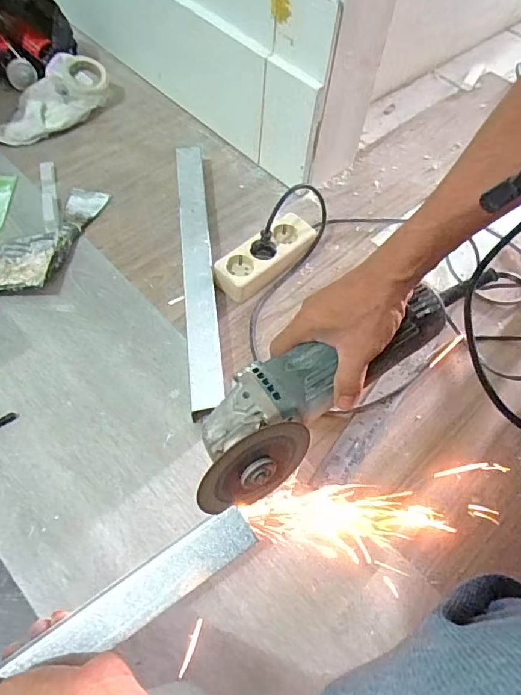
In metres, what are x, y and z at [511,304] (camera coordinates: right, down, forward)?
(0.355, -0.061, 0.682)

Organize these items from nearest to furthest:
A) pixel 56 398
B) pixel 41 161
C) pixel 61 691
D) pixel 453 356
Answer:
pixel 61 691 < pixel 56 398 < pixel 453 356 < pixel 41 161

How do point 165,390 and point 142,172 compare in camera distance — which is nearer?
point 165,390

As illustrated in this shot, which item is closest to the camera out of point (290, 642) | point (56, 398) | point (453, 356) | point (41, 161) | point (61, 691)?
point (61, 691)

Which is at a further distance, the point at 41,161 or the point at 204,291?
the point at 41,161

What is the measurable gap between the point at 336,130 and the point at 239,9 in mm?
207

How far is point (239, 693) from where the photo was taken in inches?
17.23

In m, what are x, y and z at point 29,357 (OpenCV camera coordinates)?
(-0.284, 0.012, 0.593)

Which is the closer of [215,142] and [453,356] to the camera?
[453,356]

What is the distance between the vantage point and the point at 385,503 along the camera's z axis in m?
0.526

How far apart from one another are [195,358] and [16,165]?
1.494 feet

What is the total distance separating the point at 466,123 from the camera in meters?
0.904

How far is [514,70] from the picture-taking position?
3.311 feet

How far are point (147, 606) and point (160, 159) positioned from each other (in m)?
0.660

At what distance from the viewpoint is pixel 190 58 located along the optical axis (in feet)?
2.573

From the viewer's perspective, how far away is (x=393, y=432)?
576 mm

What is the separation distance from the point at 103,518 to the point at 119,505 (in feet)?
0.064

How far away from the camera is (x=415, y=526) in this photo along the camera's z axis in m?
0.514

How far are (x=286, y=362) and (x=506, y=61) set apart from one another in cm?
101.3

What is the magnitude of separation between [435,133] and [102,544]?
0.854m

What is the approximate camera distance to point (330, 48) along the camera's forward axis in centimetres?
59.0

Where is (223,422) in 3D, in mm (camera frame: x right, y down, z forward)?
(-29, 59, 380)

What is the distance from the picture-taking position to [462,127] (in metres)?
0.894
